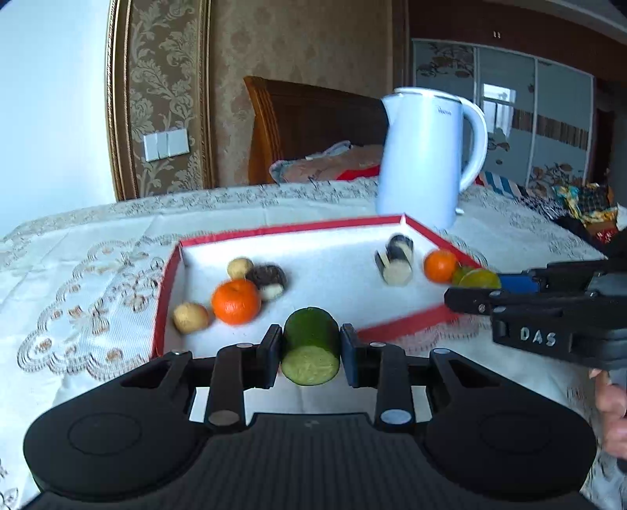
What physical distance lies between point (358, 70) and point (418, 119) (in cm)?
193.4

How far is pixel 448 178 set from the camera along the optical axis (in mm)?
437

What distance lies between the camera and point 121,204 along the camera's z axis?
57.9 cm

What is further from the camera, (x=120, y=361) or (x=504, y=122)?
(x=504, y=122)

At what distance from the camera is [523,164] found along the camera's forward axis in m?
2.643

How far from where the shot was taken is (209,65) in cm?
91.3

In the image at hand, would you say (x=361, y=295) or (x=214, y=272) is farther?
(x=214, y=272)

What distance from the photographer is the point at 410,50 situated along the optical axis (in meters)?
2.726

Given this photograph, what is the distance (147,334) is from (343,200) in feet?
1.467

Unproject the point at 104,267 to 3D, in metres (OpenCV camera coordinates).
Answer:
(-0.285, 0.009, 0.334)

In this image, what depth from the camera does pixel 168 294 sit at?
0.826 ft

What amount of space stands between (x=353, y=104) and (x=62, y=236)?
1.867 meters

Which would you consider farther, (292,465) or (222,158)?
(222,158)

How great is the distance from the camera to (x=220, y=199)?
57.5 centimetres

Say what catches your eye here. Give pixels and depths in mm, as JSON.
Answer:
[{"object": "green cucumber chunk", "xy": [310, 345], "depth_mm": 131}]

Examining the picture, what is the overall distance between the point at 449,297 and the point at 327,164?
1121 millimetres

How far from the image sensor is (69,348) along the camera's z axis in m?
0.200

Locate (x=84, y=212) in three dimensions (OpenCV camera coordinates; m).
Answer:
(-0.543, -0.116, 0.544)
